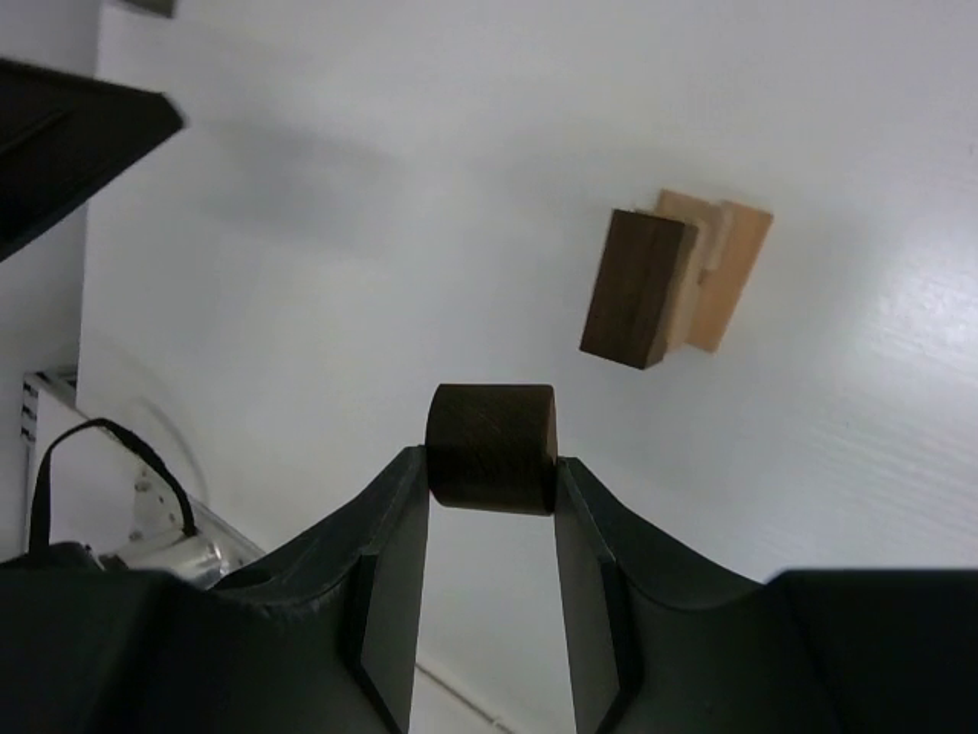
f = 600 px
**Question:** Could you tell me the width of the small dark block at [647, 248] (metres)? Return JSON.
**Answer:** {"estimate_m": 0.032}

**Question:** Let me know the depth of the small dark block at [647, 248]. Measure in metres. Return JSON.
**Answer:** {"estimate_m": 0.235}

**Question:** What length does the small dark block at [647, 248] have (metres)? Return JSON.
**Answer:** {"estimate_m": 0.058}

